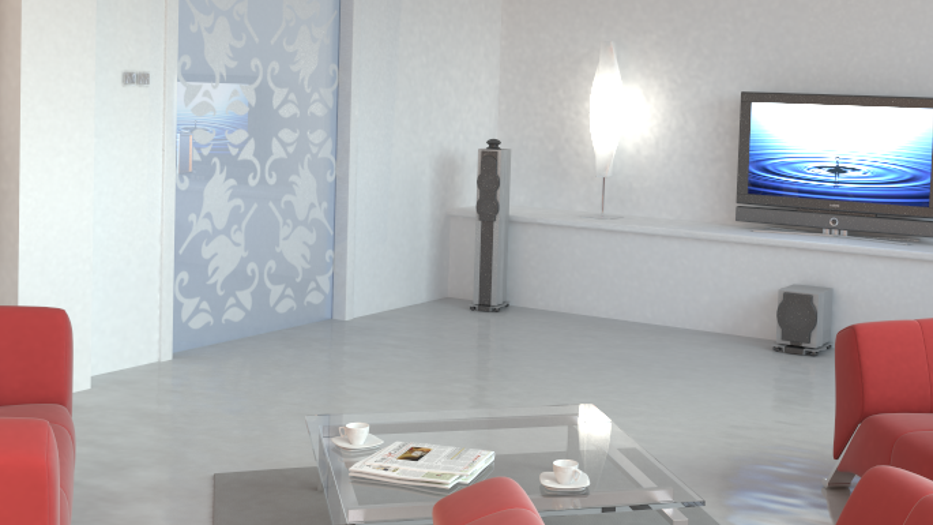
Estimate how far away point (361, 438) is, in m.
4.012
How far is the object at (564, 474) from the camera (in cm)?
371.7
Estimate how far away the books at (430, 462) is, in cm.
383.1
